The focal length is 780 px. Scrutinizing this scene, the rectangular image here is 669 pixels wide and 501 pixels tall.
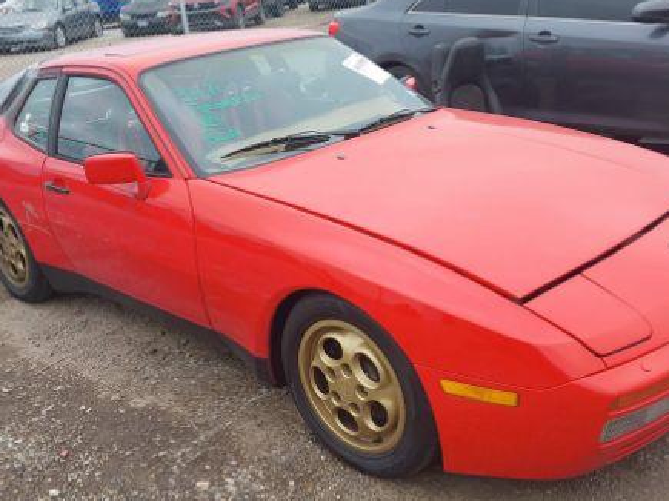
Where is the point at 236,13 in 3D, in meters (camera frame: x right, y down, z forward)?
(-1.96, -4.73, 15.52)

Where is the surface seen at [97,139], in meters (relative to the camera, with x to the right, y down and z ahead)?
(-1.09, -0.51, 3.56)

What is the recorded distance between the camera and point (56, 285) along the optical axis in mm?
4193

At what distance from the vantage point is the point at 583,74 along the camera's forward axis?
5.62 meters

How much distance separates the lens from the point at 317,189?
110 inches

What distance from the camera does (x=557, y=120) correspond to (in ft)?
19.2

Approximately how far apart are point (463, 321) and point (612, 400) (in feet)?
1.45

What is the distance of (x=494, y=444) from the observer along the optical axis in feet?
7.51

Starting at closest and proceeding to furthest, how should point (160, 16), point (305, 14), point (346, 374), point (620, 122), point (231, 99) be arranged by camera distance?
point (346, 374)
point (231, 99)
point (620, 122)
point (160, 16)
point (305, 14)

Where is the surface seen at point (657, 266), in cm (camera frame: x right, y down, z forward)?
(99, 5, 240)

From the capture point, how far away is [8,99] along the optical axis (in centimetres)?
449

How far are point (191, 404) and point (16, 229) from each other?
5.69ft

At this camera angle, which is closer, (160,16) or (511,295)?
(511,295)

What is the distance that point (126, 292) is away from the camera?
358 cm

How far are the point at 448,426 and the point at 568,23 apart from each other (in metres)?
4.28

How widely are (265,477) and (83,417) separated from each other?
993mm

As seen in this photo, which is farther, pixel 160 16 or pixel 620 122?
pixel 160 16

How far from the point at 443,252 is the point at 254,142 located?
1157 mm

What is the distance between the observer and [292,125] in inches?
130

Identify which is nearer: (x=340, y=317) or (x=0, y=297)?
(x=340, y=317)

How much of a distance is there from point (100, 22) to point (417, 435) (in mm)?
18825

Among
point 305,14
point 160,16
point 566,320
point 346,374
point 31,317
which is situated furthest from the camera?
point 305,14

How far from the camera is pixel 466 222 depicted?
2.52 metres
